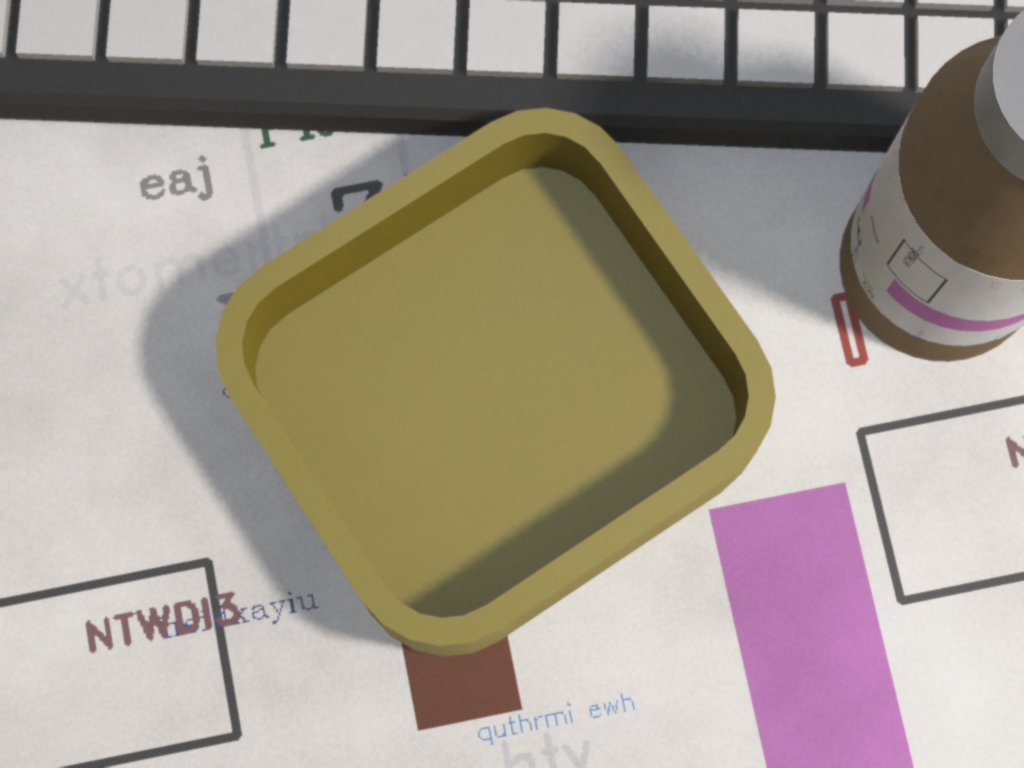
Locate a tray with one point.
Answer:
(495, 379)

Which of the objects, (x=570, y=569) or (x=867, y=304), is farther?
(x=867, y=304)

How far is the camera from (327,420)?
1.359 ft

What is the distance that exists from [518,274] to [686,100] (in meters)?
0.051

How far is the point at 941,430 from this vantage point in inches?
16.44

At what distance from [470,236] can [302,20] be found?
58 mm

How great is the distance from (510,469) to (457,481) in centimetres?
1.1

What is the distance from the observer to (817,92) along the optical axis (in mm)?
419

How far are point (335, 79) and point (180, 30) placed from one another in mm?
34

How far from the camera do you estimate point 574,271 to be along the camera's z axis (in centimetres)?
42.2

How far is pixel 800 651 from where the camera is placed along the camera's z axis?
40.8 cm

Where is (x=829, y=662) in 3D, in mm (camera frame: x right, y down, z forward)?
(65, 57, 407)

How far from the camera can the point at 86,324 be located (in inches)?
16.60

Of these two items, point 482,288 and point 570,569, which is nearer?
point 570,569

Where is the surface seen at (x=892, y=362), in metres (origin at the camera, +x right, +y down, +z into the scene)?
(0.081, -0.005, 0.421)

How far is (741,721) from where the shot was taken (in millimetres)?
404

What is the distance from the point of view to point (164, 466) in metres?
0.415
